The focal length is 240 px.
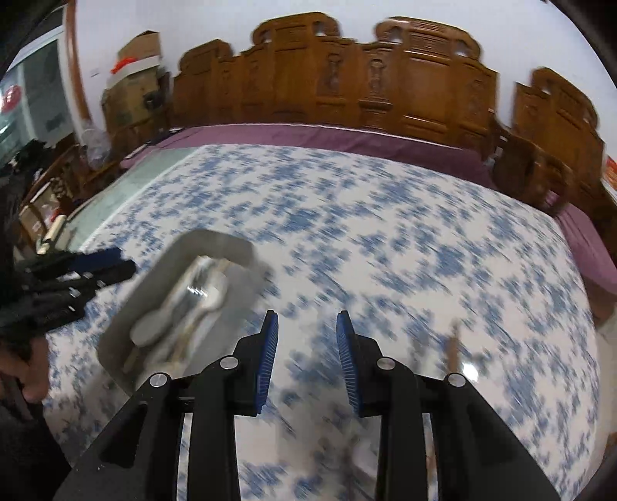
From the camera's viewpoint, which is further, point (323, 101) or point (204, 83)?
point (204, 83)

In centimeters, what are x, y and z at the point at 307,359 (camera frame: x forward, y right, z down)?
(21.9, 0.1, 9.8)

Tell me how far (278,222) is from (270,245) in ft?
0.166

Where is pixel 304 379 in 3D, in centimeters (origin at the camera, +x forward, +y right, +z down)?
(20.5, -0.3, 11.3)

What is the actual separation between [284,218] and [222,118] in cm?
134.0

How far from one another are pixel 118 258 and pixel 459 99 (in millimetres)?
1262

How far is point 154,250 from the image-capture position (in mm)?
342

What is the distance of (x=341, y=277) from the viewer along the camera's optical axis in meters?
0.284

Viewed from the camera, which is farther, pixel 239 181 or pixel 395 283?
pixel 239 181

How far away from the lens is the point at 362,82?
0.879m

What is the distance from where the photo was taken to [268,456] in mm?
154

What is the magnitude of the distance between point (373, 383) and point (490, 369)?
222mm

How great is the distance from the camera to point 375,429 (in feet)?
0.544

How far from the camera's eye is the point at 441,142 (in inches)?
34.28

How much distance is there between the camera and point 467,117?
74.8 cm

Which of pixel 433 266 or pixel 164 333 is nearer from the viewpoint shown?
pixel 164 333

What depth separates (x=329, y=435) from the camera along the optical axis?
0.166 metres

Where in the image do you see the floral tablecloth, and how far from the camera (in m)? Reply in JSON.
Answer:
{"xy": [386, 231], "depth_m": 0.334}
